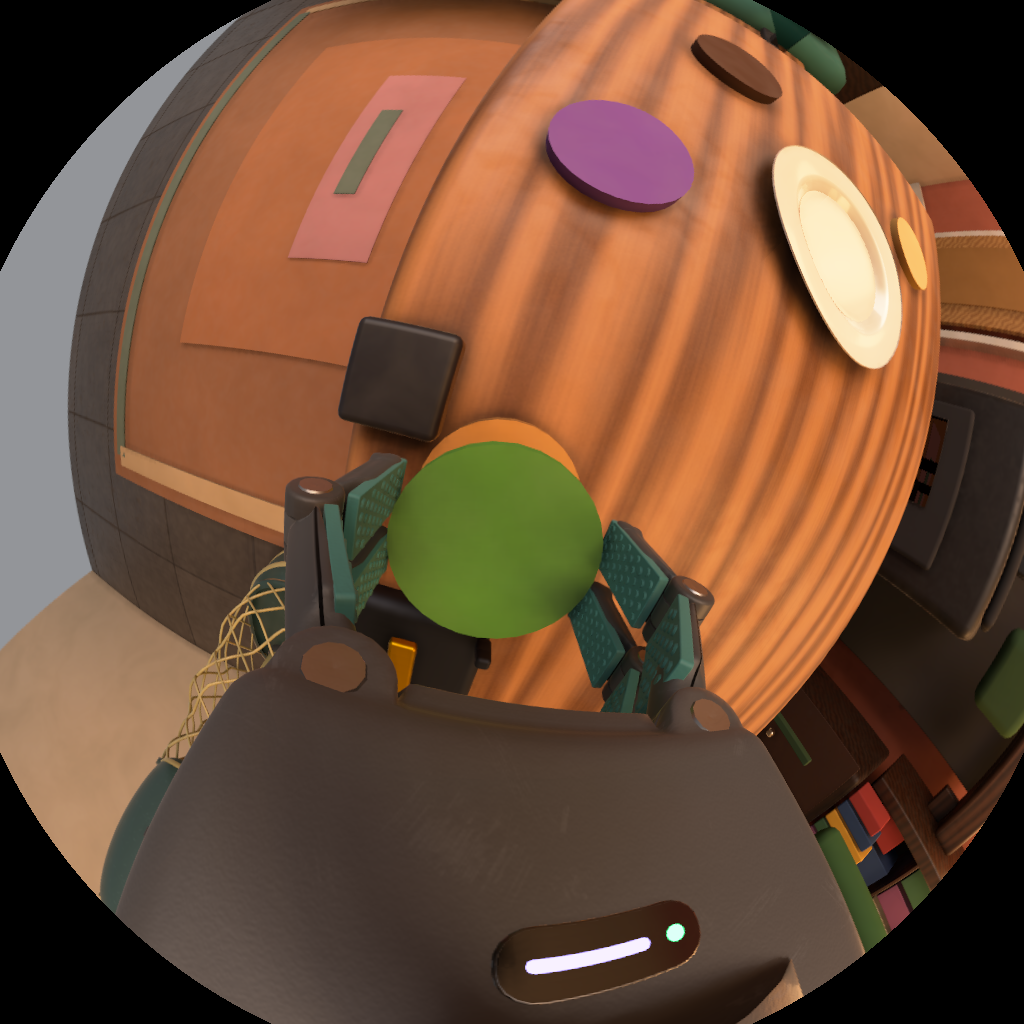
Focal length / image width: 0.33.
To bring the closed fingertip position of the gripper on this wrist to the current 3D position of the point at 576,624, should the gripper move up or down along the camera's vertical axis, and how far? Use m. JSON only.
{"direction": "down", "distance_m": 0.030}

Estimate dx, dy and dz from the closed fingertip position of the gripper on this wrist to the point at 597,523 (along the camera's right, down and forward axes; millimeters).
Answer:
(39, -13, 0)

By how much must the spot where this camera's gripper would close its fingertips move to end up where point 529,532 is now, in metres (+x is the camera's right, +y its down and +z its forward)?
(0.013, -0.010, 0.000)

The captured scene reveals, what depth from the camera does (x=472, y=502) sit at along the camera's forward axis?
0.12m

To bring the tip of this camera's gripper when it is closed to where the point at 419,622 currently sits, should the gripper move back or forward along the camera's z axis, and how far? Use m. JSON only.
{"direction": "forward", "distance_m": 0.074}

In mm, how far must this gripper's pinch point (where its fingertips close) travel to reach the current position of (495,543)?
6

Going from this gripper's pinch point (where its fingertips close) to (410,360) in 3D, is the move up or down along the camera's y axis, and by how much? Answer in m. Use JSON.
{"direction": "up", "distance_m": 0.089}

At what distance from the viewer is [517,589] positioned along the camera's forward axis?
0.14 metres

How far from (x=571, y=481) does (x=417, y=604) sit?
8.2cm

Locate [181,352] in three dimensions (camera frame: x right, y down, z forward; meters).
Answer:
(-1.264, -0.610, 0.757)

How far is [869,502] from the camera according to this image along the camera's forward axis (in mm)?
212

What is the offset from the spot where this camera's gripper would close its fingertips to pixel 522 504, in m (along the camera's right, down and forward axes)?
(0.010, -0.021, -0.004)

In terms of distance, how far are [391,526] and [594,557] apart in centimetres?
8.1

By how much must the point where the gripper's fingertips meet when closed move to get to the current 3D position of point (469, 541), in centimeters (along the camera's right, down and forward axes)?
(-1.0, -0.7, 0.1)

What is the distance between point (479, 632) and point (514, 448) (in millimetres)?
82

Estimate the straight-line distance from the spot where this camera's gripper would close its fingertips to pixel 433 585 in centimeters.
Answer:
3.0

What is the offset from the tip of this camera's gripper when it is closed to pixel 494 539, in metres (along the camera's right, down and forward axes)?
(0.000, -0.007, 0.001)

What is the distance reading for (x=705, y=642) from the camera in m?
0.25

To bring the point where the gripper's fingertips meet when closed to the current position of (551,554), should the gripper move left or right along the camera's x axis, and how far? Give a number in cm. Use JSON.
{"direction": "right", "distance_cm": 2.2}

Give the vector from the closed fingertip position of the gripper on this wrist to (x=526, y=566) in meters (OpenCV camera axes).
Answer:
(0.012, 0.004, 0.006)
